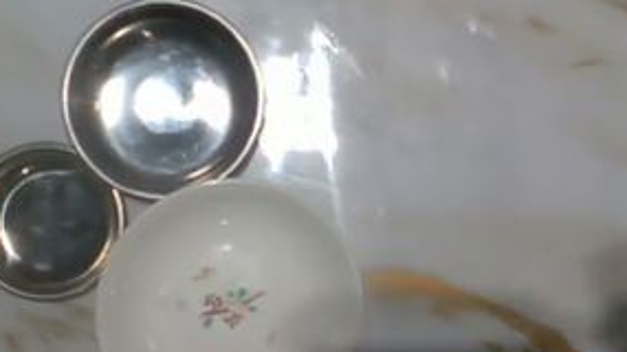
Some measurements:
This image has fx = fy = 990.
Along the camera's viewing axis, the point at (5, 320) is 0.393 meters out.
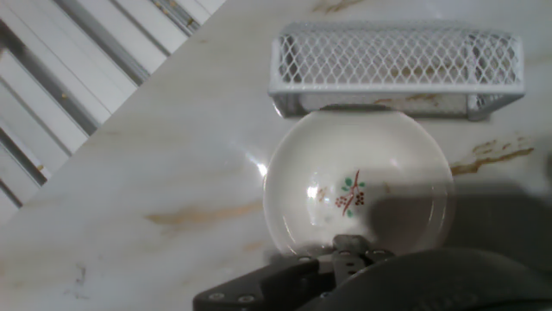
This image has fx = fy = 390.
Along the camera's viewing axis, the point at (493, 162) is 0.226 meters out.
